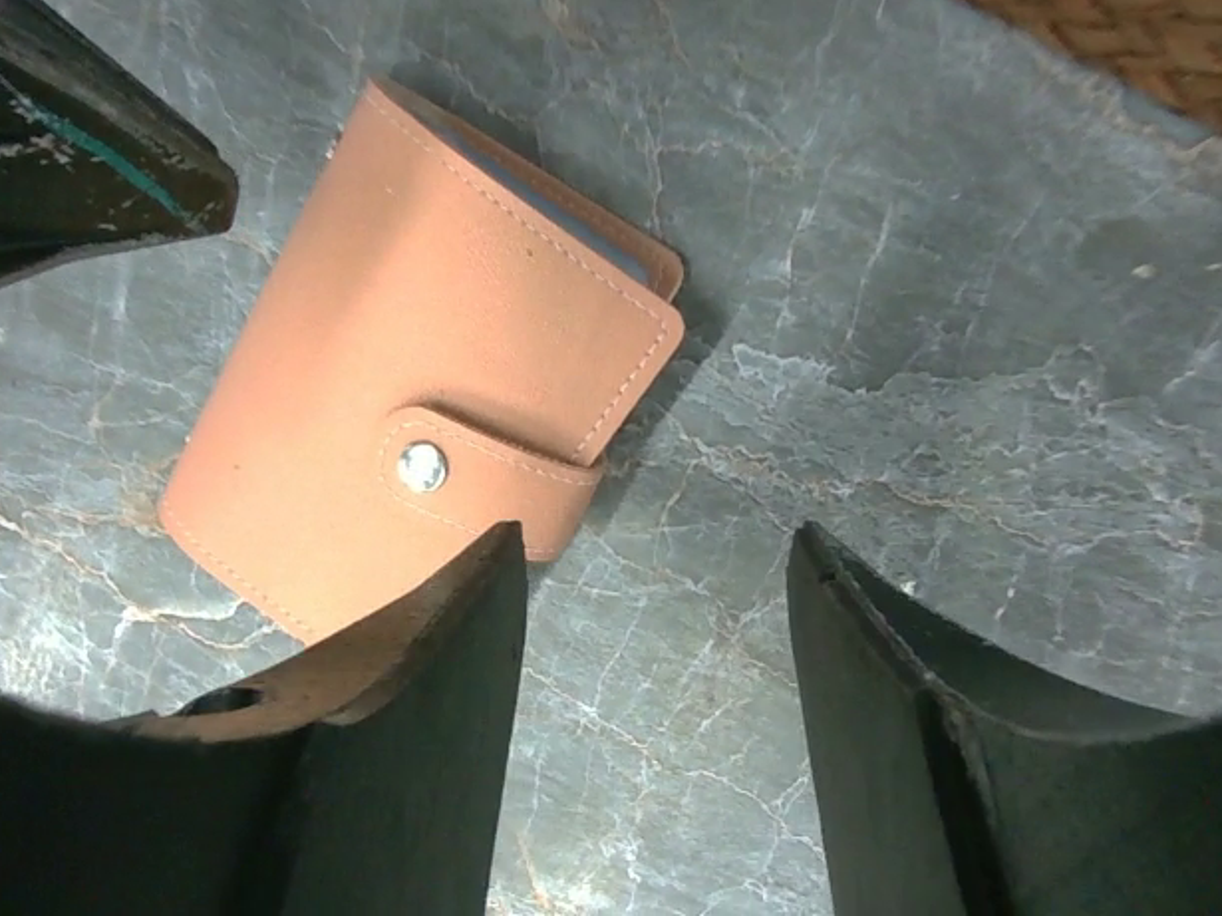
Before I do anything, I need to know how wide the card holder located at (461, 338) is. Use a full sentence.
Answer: A gripper closing on the card holder located at (461, 338) needs an opening of about 7.7 centimetres.
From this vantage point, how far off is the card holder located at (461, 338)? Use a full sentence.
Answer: The distance from the camera to the card holder located at (461, 338) comes out to 15.6 centimetres.
